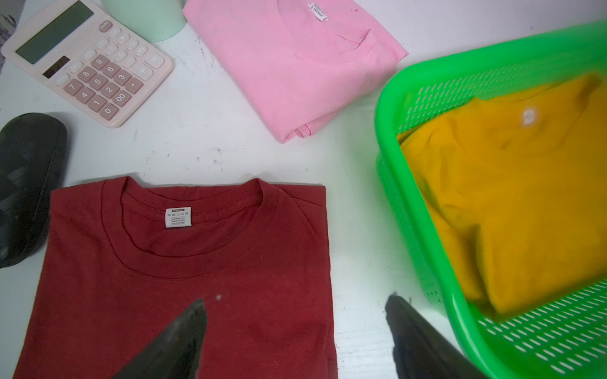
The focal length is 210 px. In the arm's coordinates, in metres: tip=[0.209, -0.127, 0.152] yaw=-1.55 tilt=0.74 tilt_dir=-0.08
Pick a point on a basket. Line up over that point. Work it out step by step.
Basket: pixel (551, 342)
Going straight down, the gripper lands at: (289, 274)
Offset right in the picture ≈ 0.222 m
Offset up in the picture ≈ -0.050 m
Picture right, in the arm's axes = (cos(yaw), sin(yaw)) = (cos(-1.55), sin(-1.55)) = (0.021, -1.000)
Picture up, in the arm's axes = (-sin(yaw), cos(yaw)) = (1.000, 0.021)
Move = offset right × picture right + offset up × picture up = 0.222 × (0.021, -1.000) + (-0.050) × (1.000, 0.021) = (-0.045, -0.223) m
Goal = tip + move = (0.209, -0.127) + (-0.045, -0.223) = (0.164, -0.350) m
Distance to move = √((-0.045)² + (-0.223)²) = 0.227 m
Already lined up (within 0.02 m)? 0.227 ≥ 0.02, so no
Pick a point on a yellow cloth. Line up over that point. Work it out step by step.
Yellow cloth: pixel (506, 161)
Going straight down, the gripper lands at: (289, 274)
Offset right in the picture ≈ 0.262 m
Offset up in the picture ≈ 0.119 m
Picture right, in the arm's axes = (cos(yaw), sin(yaw)) = (cos(-1.55), sin(-1.55)) = (0.021, -1.000)
Picture up, in the arm's axes = (-sin(yaw), cos(yaw)) = (1.000, 0.021)
Move = offset right × picture right + offset up × picture up = 0.262 × (0.021, -1.000) + 0.119 × (1.000, 0.021) = (0.125, -0.260) m
Goal = tip + move = (0.209, -0.127) + (0.125, -0.260) = (0.334, -0.387) m
Distance to move = √(0.125² + (-0.260)²) = 0.288 m
Already lined up (within 0.02 m)? 0.288 ≥ 0.02, so no
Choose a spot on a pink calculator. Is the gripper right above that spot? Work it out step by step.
Pink calculator: pixel (72, 46)
Going straight down, the gripper lands at: (289, 274)
Offset right in the picture ≈ -0.274 m
Offset up in the picture ≈ 0.255 m
Picture right, in the arm's axes = (cos(yaw), sin(yaw)) = (cos(-1.55), sin(-1.55)) = (0.021, -1.000)
Picture up, in the arm's axes = (-sin(yaw), cos(yaw)) = (1.000, 0.021)
Move = offset right × picture right + offset up × picture up = -0.274 × (0.021, -1.000) + 0.255 × (1.000, 0.021) = (0.249, 0.279) m
Goal = tip + move = (0.209, -0.127) + (0.249, 0.279) = (0.458, 0.152) m
Distance to move = √(0.249² + 0.279²) = 0.374 m
Lined up (within 0.02 m)? 0.374 ≥ 0.02, so no
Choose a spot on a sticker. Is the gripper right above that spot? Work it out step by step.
Sticker: pixel (178, 216)
Going straight down, the gripper lands at: (289, 274)
Offset right in the picture ≈ -0.123 m
Offset up in the picture ≈ 0.058 m
Picture right, in the arm's axes = (cos(yaw), sin(yaw)) = (cos(-1.55), sin(-1.55)) = (0.021, -1.000)
Picture up, in the arm's axes = (-sin(yaw), cos(yaw)) = (1.000, 0.021)
Move = offset right × picture right + offset up × picture up = -0.123 × (0.021, -1.000) + 0.058 × (1.000, 0.021) = (0.055, 0.124) m
Goal = tip + move = (0.209, -0.127) + (0.055, 0.124) = (0.264, -0.003) m
Distance to move = √(0.055² + 0.124²) = 0.136 m
Lined up (within 0.02 m)? 0.136 ≥ 0.02, so no
